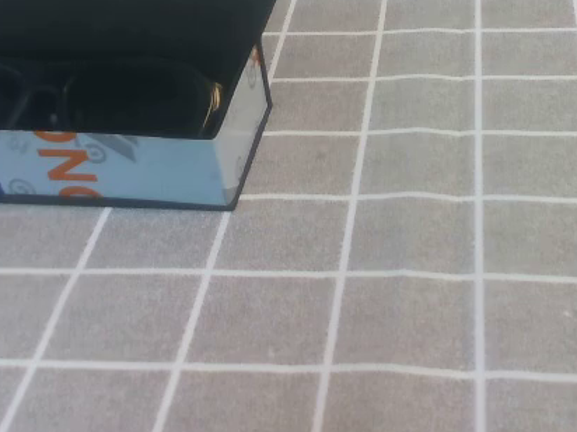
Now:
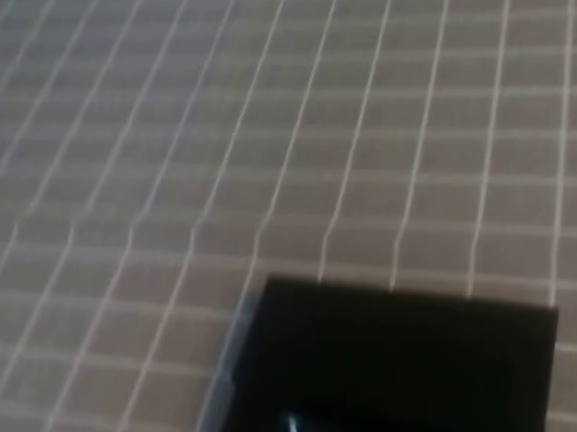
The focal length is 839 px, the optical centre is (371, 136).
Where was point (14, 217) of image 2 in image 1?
out of view
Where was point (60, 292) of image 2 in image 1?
out of view
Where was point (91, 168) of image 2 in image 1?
out of view
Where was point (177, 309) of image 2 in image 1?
out of view
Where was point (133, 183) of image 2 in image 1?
out of view
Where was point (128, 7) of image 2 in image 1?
out of view
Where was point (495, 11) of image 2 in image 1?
out of view
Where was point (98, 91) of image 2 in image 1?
out of view
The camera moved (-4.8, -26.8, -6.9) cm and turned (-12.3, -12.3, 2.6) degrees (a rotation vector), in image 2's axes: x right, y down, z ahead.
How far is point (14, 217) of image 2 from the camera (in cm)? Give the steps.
Match in image 1: out of view, so can't triangulate
Estimated depth: about 63.1 cm
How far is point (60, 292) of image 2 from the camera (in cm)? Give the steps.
Match in image 1: out of view, so can't triangulate
Estimated depth: about 57.5 cm
